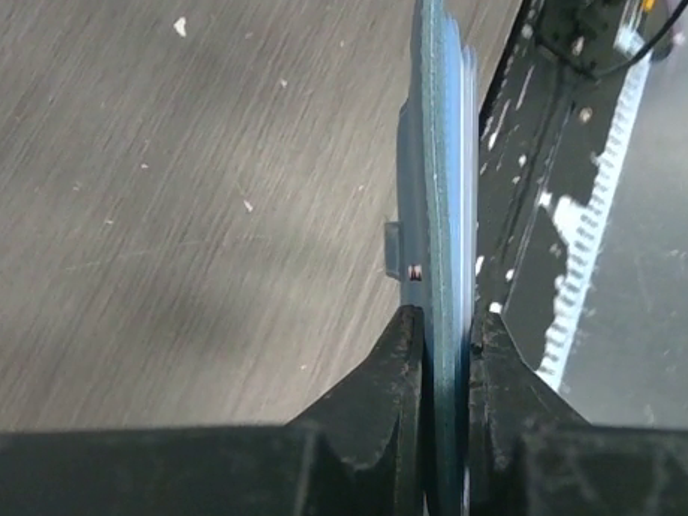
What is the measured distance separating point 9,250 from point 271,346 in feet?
0.447

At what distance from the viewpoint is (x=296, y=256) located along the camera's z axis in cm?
39.1

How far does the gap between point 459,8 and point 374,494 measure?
0.448m

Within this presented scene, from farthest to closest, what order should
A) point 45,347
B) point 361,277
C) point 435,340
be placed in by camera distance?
point 361,277 → point 45,347 → point 435,340

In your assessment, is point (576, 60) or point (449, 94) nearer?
point (449, 94)

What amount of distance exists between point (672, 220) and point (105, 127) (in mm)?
431

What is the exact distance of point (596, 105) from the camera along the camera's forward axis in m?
0.491

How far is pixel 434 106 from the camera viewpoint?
122mm

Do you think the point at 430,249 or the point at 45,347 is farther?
the point at 45,347

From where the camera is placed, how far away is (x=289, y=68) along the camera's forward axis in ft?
1.313

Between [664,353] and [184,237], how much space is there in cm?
37.9

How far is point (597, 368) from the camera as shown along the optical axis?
0.466 meters

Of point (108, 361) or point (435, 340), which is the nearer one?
point (435, 340)

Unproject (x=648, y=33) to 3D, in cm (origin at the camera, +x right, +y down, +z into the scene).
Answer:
(26.5, -19.7, 52.5)

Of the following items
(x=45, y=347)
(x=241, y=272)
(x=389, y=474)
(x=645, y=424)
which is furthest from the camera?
(x=645, y=424)

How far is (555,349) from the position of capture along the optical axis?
1.486 ft

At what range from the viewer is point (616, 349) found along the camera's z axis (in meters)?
0.476

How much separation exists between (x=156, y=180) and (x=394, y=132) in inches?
5.86

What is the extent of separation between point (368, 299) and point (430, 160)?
0.940 ft

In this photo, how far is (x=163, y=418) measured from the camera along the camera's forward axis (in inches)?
14.03

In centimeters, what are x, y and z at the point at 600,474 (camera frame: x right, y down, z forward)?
(1.4, 1.2, 3.5)

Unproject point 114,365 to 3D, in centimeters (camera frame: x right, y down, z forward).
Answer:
(-11.3, 5.4, 35.0)

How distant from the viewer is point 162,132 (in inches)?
14.55
